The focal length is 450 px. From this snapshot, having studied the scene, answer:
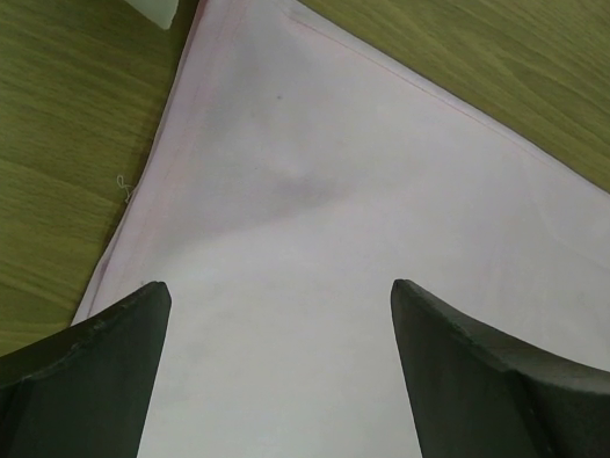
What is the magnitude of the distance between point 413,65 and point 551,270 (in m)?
0.173

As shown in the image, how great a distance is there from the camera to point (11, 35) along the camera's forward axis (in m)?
0.181

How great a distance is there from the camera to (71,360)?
0.266 feet

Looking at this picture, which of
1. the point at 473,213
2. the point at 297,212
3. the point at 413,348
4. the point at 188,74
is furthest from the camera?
the point at 473,213

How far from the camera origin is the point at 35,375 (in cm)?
7.2

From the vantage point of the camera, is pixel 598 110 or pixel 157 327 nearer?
pixel 157 327

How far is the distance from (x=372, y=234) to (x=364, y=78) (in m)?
0.085

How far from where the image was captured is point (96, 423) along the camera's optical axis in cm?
9.1

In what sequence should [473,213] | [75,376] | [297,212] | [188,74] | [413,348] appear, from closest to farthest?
[75,376] < [413,348] < [188,74] < [297,212] < [473,213]

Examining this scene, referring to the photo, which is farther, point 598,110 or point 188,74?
point 598,110

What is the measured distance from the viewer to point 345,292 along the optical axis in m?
0.269

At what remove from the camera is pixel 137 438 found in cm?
11.7

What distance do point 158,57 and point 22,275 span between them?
0.122m

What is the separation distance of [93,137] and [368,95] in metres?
0.135

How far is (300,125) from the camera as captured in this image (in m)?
0.230

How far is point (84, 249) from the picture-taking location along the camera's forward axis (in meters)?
0.216

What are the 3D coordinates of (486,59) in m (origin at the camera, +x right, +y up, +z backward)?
(0.097, 0.091, -0.249)

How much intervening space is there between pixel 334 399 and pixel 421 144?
0.545 ft

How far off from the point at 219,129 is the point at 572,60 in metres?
0.204

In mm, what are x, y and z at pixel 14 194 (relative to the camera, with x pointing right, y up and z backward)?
(-132, 16, -199)

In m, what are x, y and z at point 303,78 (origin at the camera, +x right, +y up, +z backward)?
(-0.001, 0.074, -0.222)

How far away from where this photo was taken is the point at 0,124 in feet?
0.621
